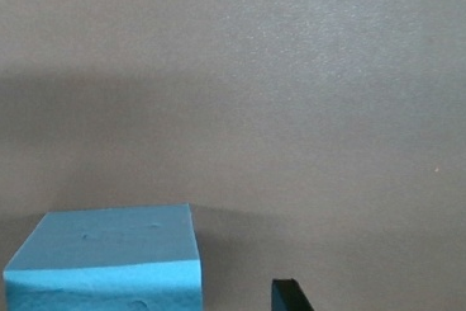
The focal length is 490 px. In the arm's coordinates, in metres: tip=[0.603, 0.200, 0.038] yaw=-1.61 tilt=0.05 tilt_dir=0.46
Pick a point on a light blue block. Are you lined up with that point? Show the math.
Light blue block: pixel (104, 283)
Going straight down, the gripper lands at: (128, 289)
Error right in the picture ≈ -0.005 m
Error up in the picture ≈ 0.012 m
Picture right, in the arm's axes = (cos(yaw), sin(yaw)) = (cos(-1.61), sin(-1.61)) = (-0.039, -0.999)
Picture up, in the arm's axes = (-sin(yaw), cos(yaw)) = (0.999, -0.039)
Move = error right · picture right + error up · picture up = -0.005 · (-0.039, -0.999) + 0.012 · (0.999, -0.039) = (0.012, 0.005) m
Target = tip + move = (0.603, 0.200) + (0.012, 0.005) = (0.615, 0.205) m
Distance to move = √(0.012² + 0.005²) = 0.013 m
Lined up (within 0.02 m)? 0.013 < 0.02, so yes
